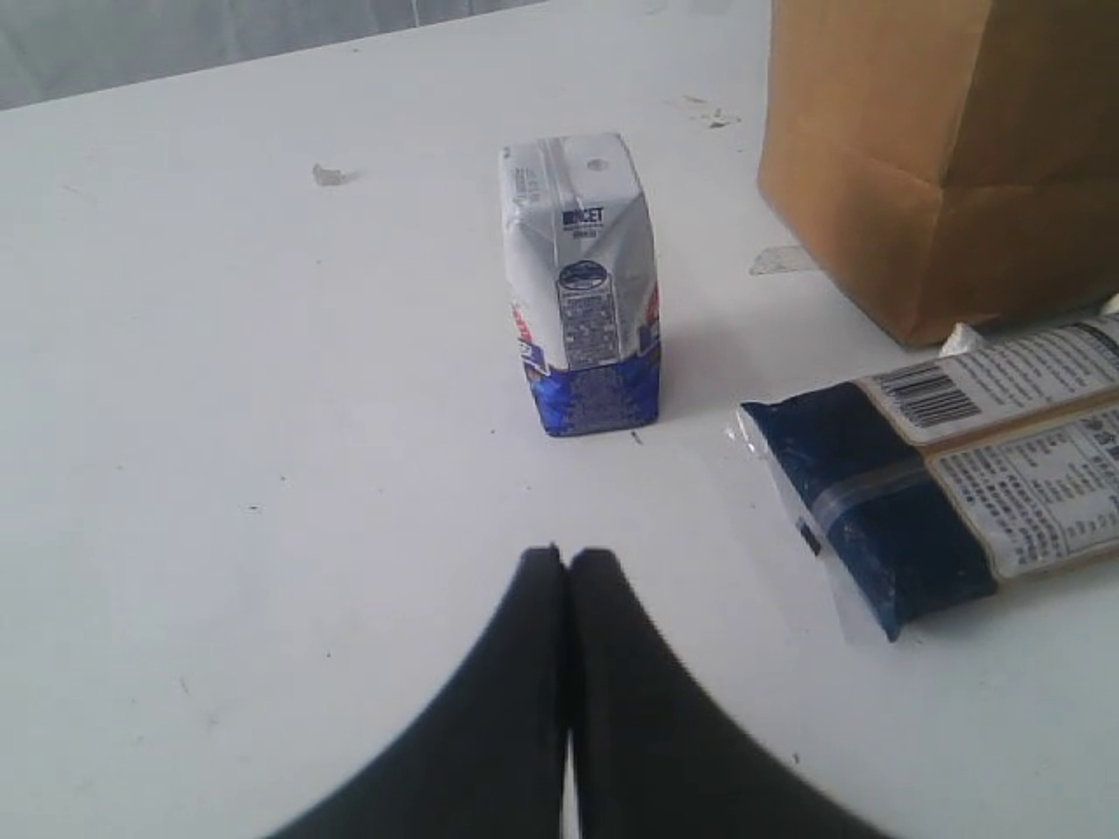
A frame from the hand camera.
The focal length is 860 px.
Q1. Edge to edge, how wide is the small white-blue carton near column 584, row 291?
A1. 50 millimetres

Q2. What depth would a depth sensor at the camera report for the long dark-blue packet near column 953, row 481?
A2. 265 millimetres

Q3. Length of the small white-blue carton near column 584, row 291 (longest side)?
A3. 108 millimetres

